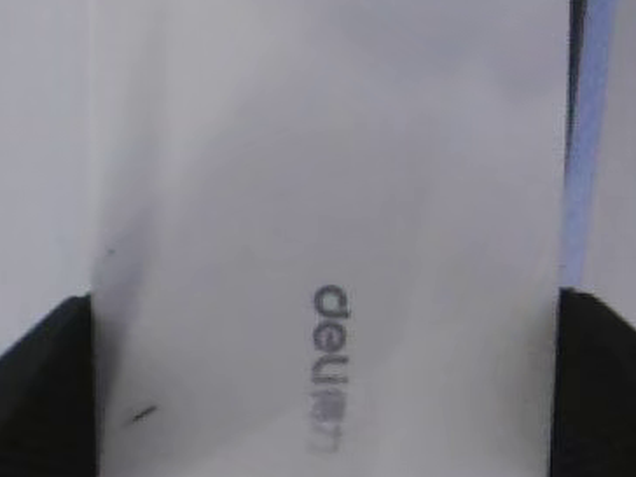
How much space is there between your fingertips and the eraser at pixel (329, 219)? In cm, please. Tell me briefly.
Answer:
The Euclidean distance from the gripper fingertips to the eraser at pixel (329, 219) is 2.4cm.
